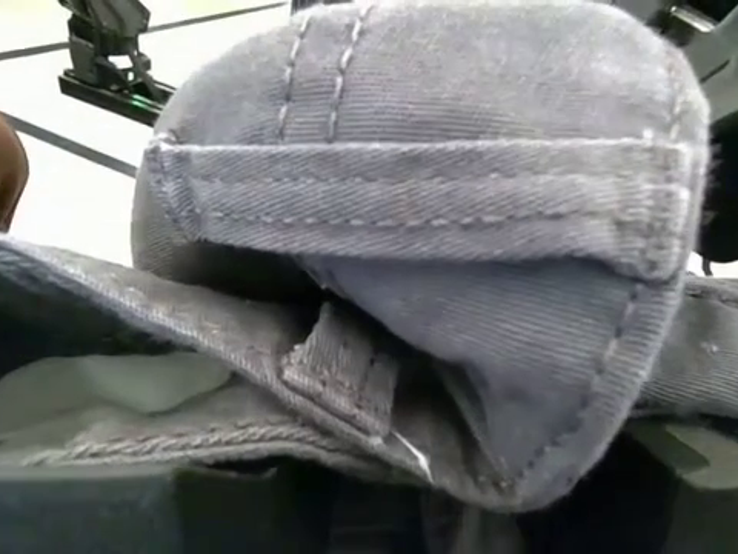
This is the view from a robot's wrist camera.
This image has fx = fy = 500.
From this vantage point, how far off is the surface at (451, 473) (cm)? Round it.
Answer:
About 6 cm.
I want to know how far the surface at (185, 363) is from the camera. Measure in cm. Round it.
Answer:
Looks like 7 cm.
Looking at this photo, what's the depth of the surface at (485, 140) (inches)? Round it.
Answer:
The surface at (485, 140) sits about 2 in away.
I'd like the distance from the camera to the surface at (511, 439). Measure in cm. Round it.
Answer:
I'd say 6 cm.
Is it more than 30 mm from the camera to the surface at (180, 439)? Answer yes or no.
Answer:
yes
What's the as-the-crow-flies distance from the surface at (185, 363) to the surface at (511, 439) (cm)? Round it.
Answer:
Looks like 5 cm.
